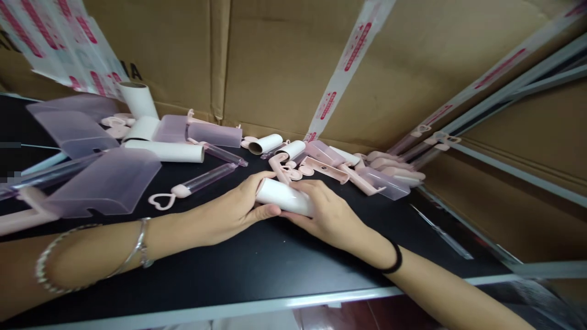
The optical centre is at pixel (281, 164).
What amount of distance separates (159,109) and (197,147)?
0.247 m

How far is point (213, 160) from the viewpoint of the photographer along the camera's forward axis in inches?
12.05

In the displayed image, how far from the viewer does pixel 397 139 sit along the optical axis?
1.769 feet

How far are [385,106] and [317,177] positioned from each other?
33.7cm

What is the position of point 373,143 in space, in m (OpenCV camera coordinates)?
(0.331, -0.099, 0.521)

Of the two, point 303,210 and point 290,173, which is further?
point 290,173

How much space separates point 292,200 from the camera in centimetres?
20.8

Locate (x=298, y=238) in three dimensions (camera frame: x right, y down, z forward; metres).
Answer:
(0.027, 0.148, 0.219)

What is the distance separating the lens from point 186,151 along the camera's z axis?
0.271 meters

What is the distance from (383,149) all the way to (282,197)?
553mm

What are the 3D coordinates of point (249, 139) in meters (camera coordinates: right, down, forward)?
(-0.094, -0.096, 0.430)

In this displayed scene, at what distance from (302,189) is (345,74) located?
38.0 cm

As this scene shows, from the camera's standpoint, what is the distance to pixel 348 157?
465 mm

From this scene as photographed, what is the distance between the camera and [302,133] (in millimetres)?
472

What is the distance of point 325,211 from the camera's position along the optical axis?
18.5 centimetres

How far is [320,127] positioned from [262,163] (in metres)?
0.235

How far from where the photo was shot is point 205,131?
0.383m

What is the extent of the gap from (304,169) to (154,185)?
302mm

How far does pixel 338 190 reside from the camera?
0.356 meters

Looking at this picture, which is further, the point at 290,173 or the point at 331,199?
the point at 290,173
